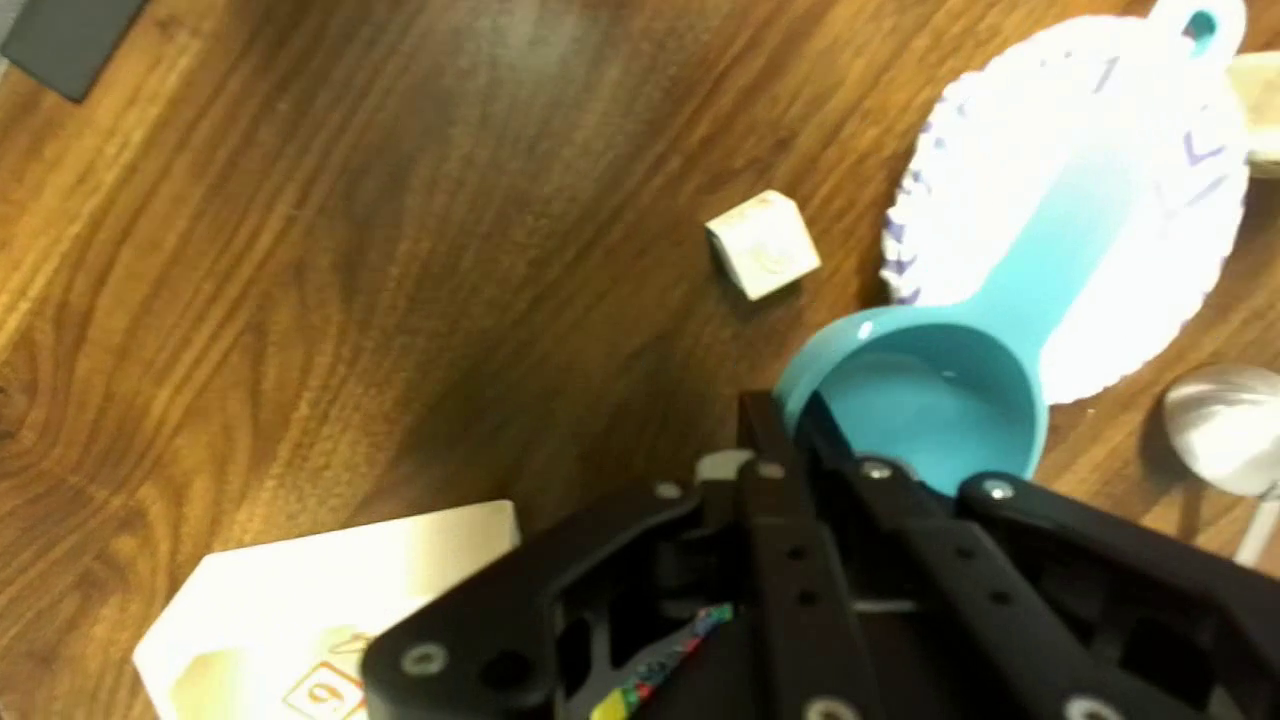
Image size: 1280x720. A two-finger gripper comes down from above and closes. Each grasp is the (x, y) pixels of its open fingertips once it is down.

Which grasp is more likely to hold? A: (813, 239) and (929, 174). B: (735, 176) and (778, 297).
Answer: B

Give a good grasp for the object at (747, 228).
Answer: [[696, 269], [814, 209]]

